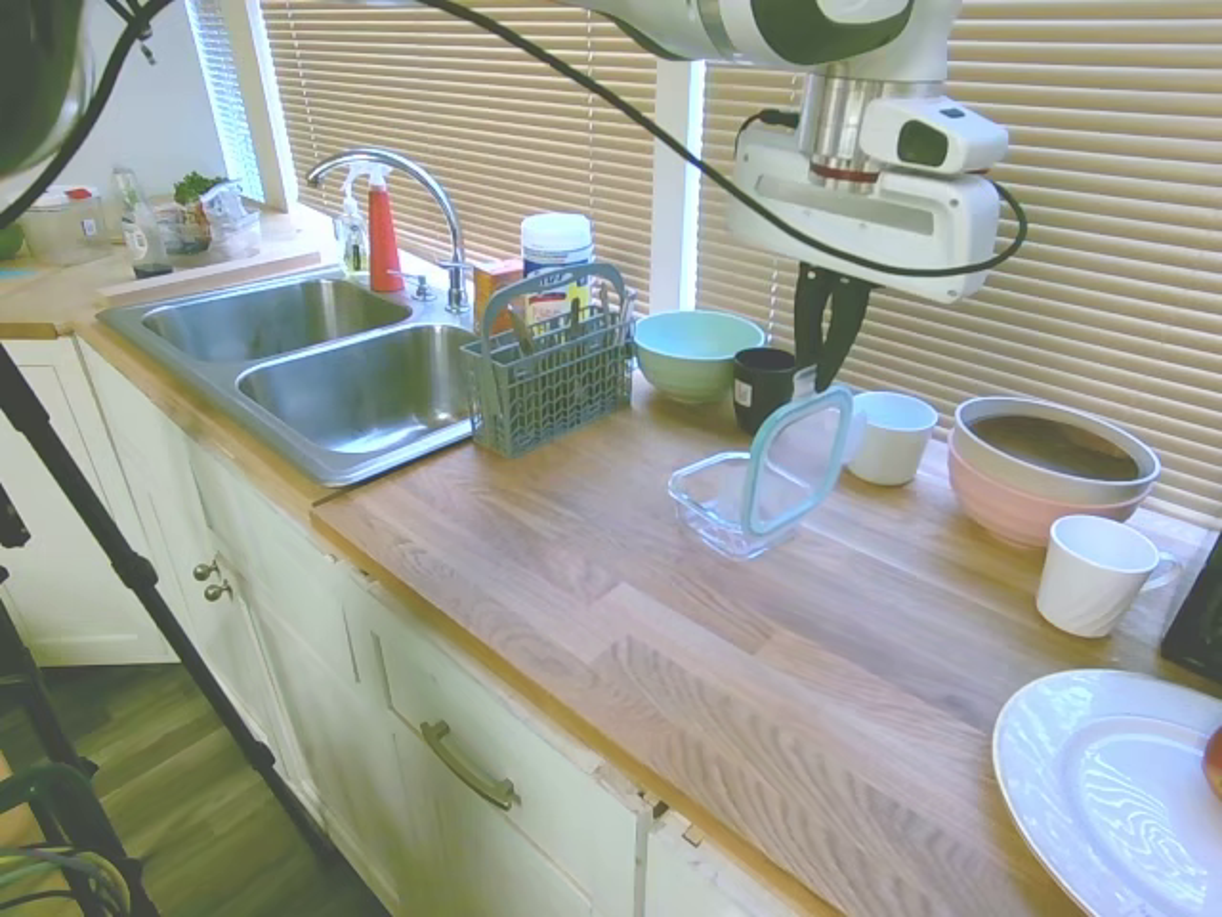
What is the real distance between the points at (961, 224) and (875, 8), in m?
0.131
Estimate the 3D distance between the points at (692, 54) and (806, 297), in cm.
18.7
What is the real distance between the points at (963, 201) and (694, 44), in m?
0.184
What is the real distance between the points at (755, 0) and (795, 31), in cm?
2.6
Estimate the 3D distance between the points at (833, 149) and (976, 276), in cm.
11.9
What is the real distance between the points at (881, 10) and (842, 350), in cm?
23.5
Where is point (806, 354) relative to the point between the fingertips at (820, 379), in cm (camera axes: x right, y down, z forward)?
-1.4, -1.8, -1.2
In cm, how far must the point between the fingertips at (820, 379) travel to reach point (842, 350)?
3.2
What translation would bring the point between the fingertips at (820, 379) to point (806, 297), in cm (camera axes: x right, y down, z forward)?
-1.8, -5.8, -3.0
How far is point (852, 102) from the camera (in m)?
0.448
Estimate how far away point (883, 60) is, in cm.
43.3
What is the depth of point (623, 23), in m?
0.474
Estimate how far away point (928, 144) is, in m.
0.433
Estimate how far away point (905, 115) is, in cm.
43.5
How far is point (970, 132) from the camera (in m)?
0.424
